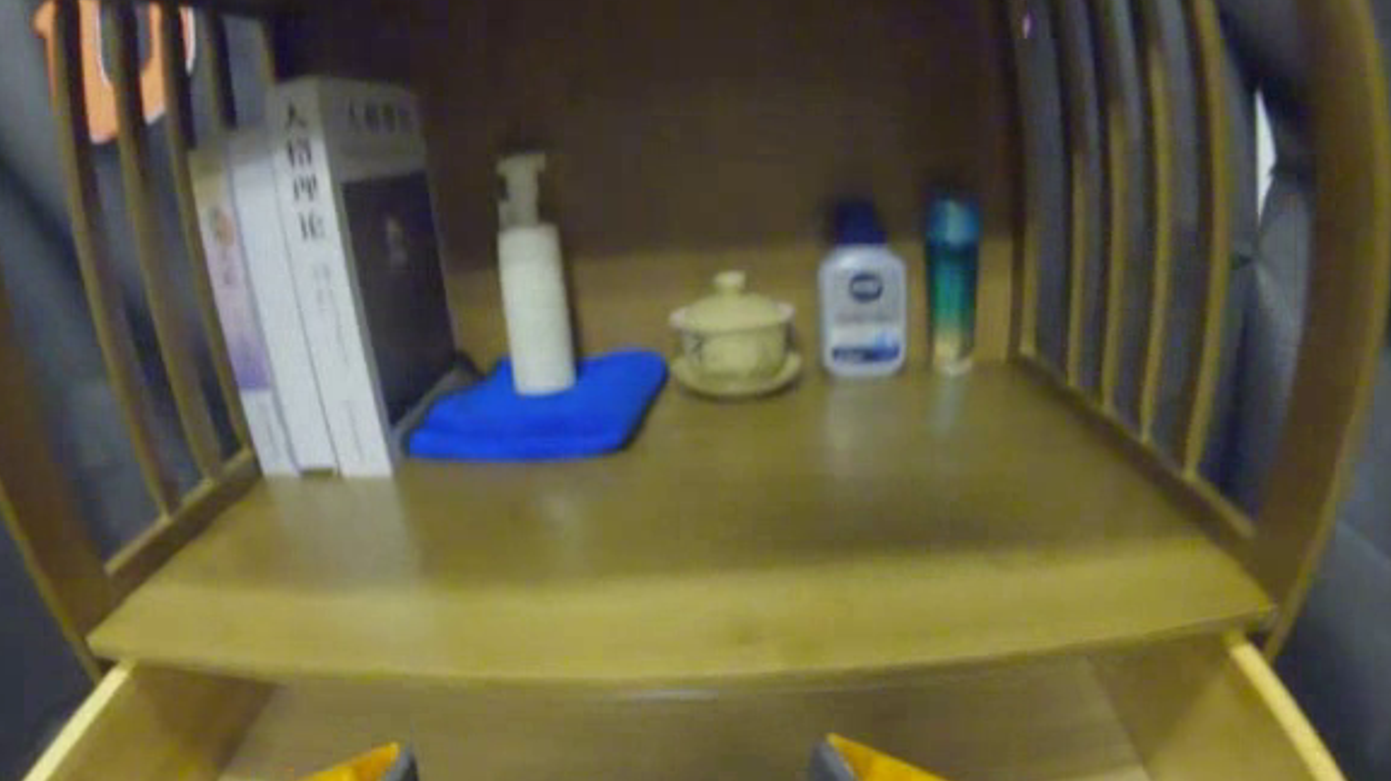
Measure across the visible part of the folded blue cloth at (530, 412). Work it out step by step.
Physical size ≈ 14.8 cm
Endpoints: (417, 425), (655, 398)
Apparent size = √((655 - 417)² + (425 - 398)²) = 240 px
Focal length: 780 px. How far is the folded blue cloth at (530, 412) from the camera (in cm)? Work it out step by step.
Depth = focal length · physical size / apparent size = 780 · 14.8 / 240 = 48.1 cm
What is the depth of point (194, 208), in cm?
38.1
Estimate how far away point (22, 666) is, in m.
0.936
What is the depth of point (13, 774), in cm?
86.9
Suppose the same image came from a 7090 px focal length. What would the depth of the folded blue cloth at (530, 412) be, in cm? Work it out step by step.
Depth = focal length · physical size / apparent size = 7090 · 14.8 / 240 = 437.2 cm
